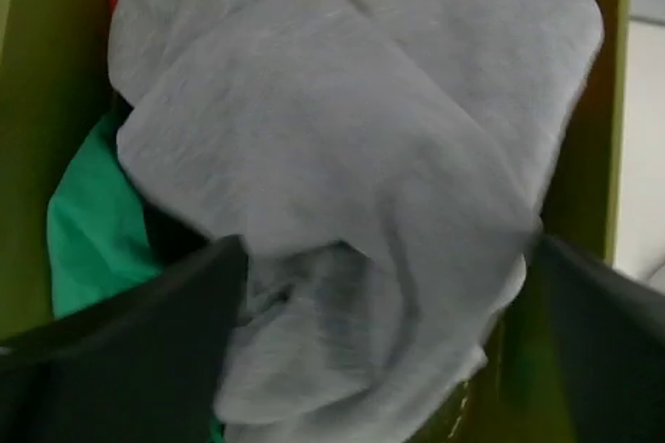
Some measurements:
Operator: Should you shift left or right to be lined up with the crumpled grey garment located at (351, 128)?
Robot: left
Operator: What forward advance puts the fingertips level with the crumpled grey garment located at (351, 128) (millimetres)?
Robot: Roughly 56 mm.
